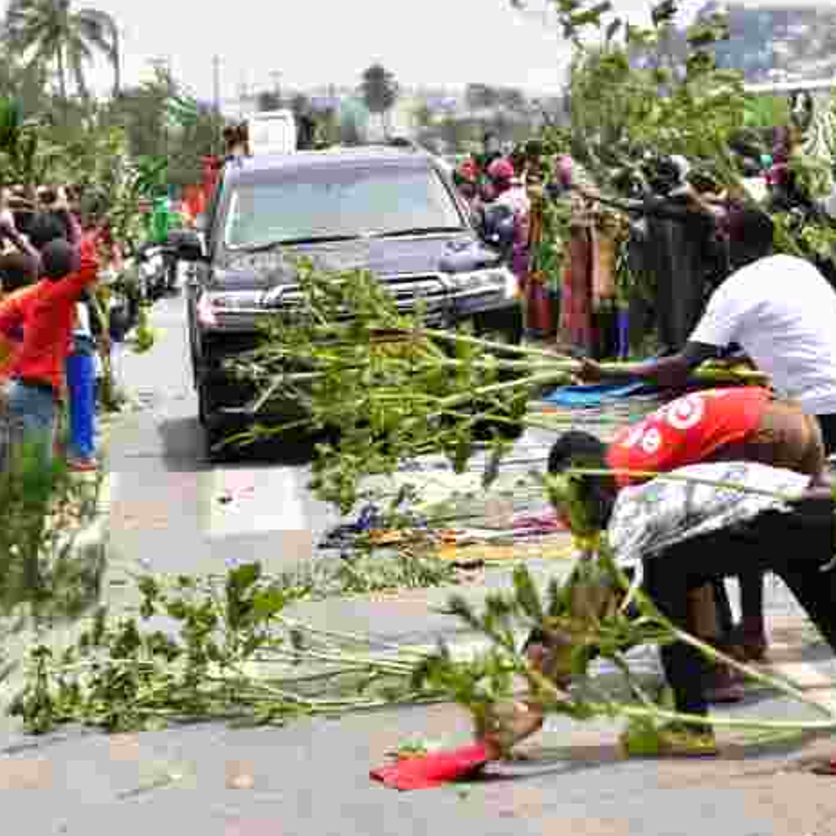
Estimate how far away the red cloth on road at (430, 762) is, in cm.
825.8
